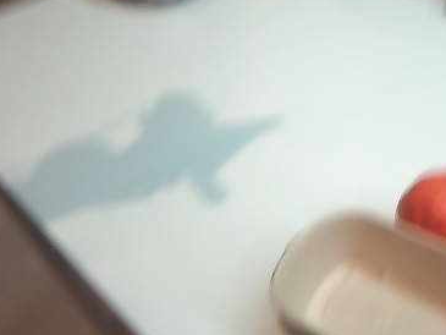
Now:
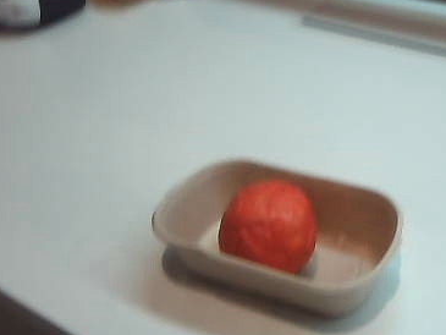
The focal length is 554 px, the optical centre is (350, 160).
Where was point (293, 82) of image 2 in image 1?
[428, 91]
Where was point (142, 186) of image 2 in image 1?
[264, 212]
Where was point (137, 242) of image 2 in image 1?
[255, 284]
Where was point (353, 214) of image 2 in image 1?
out of view
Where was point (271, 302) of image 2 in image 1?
out of view
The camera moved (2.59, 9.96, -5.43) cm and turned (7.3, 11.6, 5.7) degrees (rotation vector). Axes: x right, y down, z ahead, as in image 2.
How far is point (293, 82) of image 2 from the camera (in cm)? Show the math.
Same point in image 1: (428, 91)
Lens distortion: small
Corrected for the turn = (428, 91) rotated by (-7.3, -11.6, -5.7) degrees = (312, 161)
Disparity in y = 161 - 82 = 79 px
Pixels from centre = 161 - 160 = 1 px
Depth = (focal length * move down - pixels from centre * move ahead) / disparity = (554 * 9.96 - 1 * (-5.43)) / 79 = (5517.84 - (-5.43)) / 79 = 5523.27 / 79 = 69.9 cm
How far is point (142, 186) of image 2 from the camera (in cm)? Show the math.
Same point in image 1: (264, 212)
Lens distortion: small
Corrected for the turn = (264, 212) rotated by (-7.3, -11.6, -5.7) degrees = (150, 304)
Disparity in y = 304 - 186 = 118 px
Pixels from centre = 304 - 160 = 144 px
Depth = (focal length * move down - pixels from centre * move ahead) / disparity = (554 * 9.96 - 144 * (-5.43)) / 118 = (5517.84 - (-781.92)) / 118 = 6299.76 / 118 = 53.4 cm
